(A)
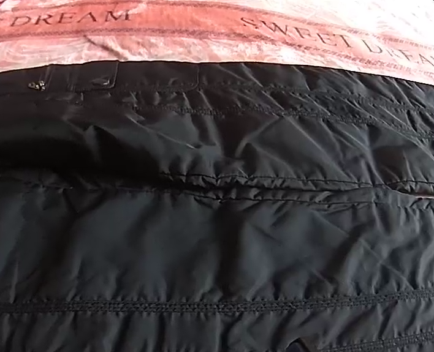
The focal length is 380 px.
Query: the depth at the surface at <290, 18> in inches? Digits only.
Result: 23.9
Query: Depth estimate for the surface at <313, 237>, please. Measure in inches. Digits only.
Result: 12.1
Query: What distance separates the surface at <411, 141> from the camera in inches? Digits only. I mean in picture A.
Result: 16.1
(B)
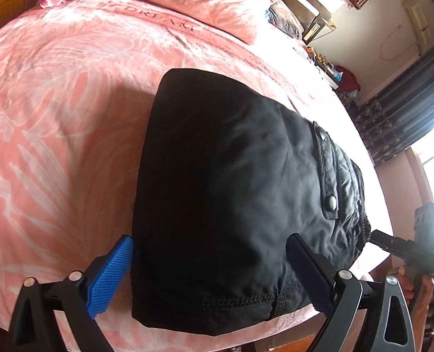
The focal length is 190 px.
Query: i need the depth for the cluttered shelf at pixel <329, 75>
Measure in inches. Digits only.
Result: 61.5
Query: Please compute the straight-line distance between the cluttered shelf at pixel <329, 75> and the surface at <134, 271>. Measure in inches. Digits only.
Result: 88.0
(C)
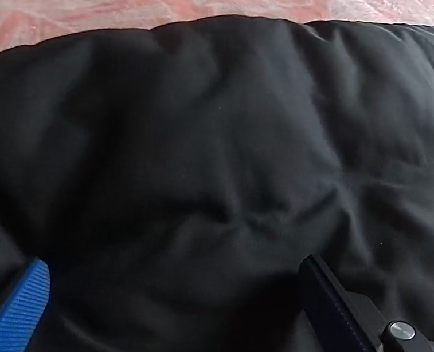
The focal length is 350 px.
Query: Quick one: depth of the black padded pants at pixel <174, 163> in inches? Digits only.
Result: 4.6
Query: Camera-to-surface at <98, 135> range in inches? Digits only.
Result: 4.5
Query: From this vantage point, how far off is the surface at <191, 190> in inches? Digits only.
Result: 4.6
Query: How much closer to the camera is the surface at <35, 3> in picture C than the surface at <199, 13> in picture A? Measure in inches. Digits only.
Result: 15.6
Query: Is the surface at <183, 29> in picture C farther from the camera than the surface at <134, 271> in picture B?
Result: Yes.
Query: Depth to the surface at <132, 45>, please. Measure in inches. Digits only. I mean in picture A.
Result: 19.5
